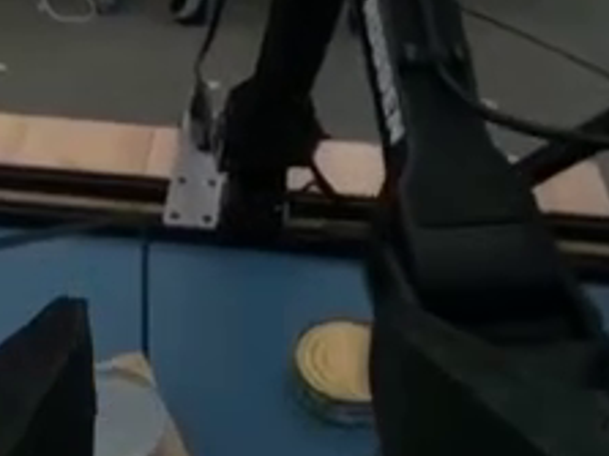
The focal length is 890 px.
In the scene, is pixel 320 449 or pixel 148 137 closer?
pixel 320 449

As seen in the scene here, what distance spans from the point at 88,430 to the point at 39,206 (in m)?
0.780

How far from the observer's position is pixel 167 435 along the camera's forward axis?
0.611 meters

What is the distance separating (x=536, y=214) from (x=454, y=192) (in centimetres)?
3.8

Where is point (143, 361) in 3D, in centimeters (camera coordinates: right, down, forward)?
(-12.4, 10.2, 67.0)

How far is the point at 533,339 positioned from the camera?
386 mm

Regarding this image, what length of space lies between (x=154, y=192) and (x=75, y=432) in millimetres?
792

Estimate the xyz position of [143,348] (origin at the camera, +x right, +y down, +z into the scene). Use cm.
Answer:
(-13.6, 10.0, 73.0)

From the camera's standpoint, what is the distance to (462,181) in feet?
1.340

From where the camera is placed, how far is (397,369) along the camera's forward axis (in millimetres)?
101

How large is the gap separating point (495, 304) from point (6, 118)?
71.1cm

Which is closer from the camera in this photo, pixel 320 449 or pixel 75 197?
pixel 320 449

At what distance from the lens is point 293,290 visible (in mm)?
801

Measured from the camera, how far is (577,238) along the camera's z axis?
0.875 m

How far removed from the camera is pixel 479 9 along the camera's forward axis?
3150 mm

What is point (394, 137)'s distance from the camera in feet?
1.369

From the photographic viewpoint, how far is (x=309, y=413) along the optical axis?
701 mm

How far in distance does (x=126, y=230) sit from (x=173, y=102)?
5.823 ft

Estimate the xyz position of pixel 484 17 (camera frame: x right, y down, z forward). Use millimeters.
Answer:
(595, -715, 3099)

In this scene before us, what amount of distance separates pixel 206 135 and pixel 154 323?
236 mm
